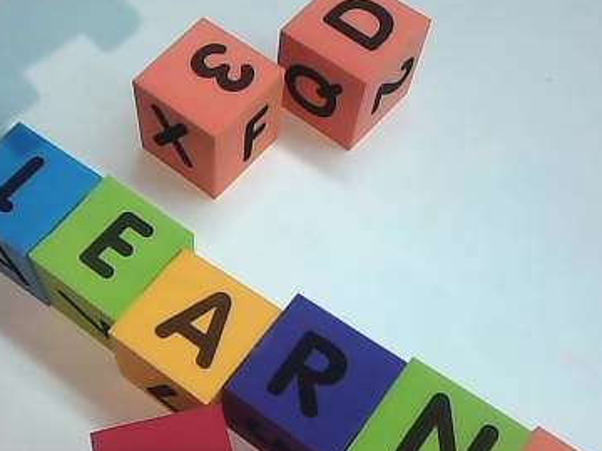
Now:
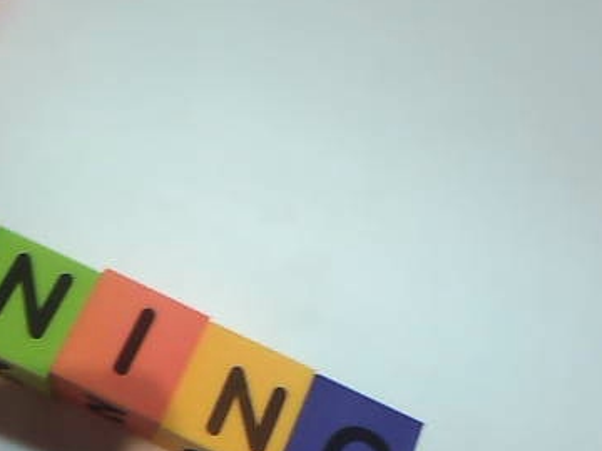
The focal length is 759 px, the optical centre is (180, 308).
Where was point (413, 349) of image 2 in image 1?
out of view
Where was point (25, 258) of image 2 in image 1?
[443, 398]
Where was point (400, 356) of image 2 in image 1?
out of view
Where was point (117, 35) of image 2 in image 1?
[519, 164]
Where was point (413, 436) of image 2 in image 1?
out of view
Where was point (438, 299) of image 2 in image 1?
out of view
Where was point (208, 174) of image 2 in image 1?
out of view
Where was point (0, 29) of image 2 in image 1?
[392, 147]
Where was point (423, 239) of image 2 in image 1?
out of view
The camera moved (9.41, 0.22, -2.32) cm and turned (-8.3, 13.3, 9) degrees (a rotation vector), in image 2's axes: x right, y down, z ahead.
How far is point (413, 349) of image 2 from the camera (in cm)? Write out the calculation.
In image 1: out of view, so can't triangulate
Depth ≈ 38.0 cm
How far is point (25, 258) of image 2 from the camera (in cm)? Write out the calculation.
In image 1: (443, 398)
Lens distortion: small
Without the rotation = (443, 398) rotated by (8.3, -13.3, -9) degrees = (259, 259)
Parallax in x = 259 − 25 = 234 px
Pixels from centre = 259 − 180 = 79 px
Depth = (focal length × move right − pixels from centre × move ahead) ÷ parallax = (759 × 9.41 − 79 × (-2.32)) ÷ 234 = (7142.19 − (-183.28)) ÷ 234 = 7325.47 ÷ 234 = 31.3 cm
